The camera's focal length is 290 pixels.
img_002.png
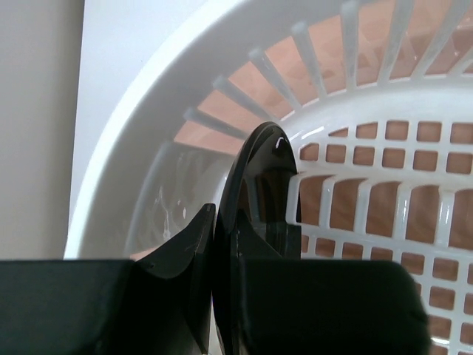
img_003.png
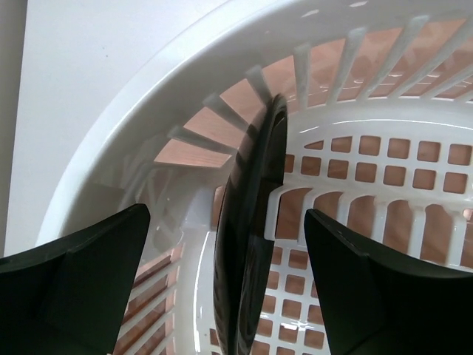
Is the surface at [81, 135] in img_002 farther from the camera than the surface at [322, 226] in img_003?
yes
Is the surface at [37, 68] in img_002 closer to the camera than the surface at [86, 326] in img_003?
no
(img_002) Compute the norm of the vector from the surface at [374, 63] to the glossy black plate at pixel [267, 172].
9 cm
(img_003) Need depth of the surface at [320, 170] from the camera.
24 cm
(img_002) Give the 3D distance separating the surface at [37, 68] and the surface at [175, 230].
28 cm
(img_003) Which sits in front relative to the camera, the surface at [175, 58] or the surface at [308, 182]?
the surface at [175, 58]
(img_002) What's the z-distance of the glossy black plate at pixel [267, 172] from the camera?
18 cm
